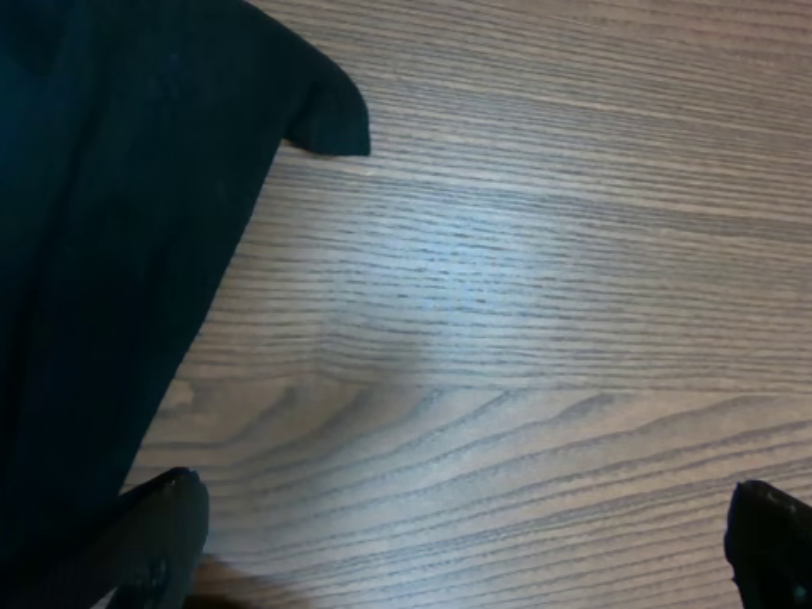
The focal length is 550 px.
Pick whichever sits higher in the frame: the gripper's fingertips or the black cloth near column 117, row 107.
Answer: the black cloth near column 117, row 107
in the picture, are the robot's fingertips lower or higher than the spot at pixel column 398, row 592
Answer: higher
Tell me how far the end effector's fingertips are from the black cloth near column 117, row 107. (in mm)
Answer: 190 millimeters
